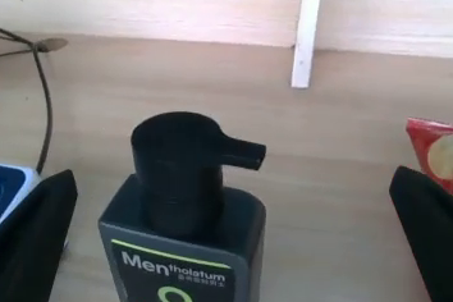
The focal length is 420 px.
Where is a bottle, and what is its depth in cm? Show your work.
Location: (179, 223)
Endpoints: (102, 233), (261, 248)
Apparent size = √((261 - 102)² + (248 - 233)²) = 160 px
True size ≈ 6.4 cm
Distance = focal length × true size / apparent size = 420 × 6.4 / 160 = 16.8 cm
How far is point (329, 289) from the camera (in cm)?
26.1
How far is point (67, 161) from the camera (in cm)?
36.6
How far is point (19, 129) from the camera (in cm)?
40.4
